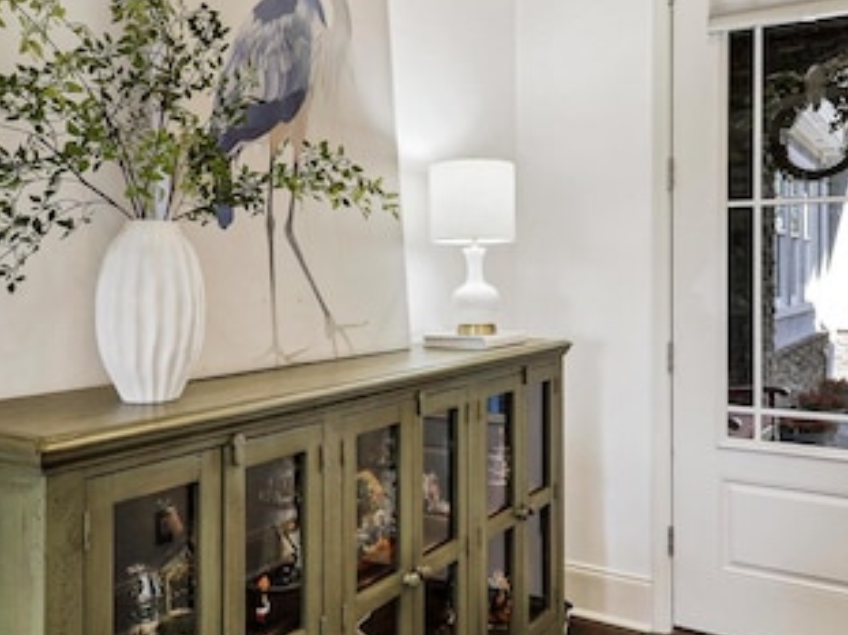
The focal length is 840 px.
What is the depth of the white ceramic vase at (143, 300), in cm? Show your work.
Edges: (149, 219), (149, 405)
Physical size ≈ 31.8 cm
Size in pixels = 405 − 219 = 186 px
Distance from the camera = focal length × physical size / size in pixels = 840 × 31.8 / 186 = 143.6 cm
